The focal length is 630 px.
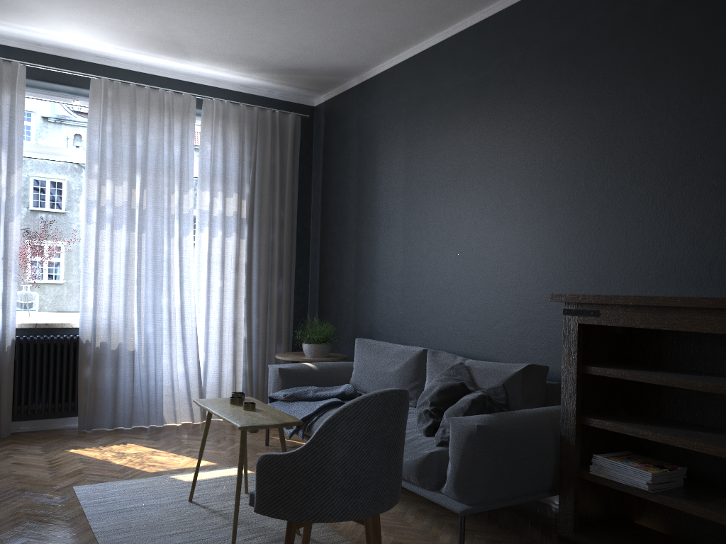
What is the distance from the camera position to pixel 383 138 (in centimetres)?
507

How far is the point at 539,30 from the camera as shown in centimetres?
367

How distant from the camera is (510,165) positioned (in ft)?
12.6

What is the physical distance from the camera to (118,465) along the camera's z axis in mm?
3996

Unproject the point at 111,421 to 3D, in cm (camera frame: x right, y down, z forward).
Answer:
(-199, 111, 497)

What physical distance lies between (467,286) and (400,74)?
6.10 ft

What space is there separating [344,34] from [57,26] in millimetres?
2075

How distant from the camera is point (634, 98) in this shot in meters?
3.12

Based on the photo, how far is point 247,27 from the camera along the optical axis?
4450 mm

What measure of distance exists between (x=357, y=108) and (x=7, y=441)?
3763mm

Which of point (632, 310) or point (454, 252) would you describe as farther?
point (454, 252)

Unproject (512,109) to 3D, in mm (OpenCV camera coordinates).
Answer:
(913, -1056, 3844)

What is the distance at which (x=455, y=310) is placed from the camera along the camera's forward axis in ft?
13.9

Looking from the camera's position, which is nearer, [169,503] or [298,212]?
[169,503]

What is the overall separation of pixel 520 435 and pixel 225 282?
3309 mm

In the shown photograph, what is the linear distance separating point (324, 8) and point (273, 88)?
5.77ft

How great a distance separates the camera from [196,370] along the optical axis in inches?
210

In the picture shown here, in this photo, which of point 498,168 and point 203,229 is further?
point 203,229

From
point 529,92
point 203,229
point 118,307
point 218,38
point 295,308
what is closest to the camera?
point 529,92

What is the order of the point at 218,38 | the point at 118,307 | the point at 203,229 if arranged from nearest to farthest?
1. the point at 218,38
2. the point at 118,307
3. the point at 203,229

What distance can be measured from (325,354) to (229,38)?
8.26ft

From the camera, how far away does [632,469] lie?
262 cm

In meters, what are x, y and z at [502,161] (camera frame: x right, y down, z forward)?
(0.87, -0.75, 3.91)
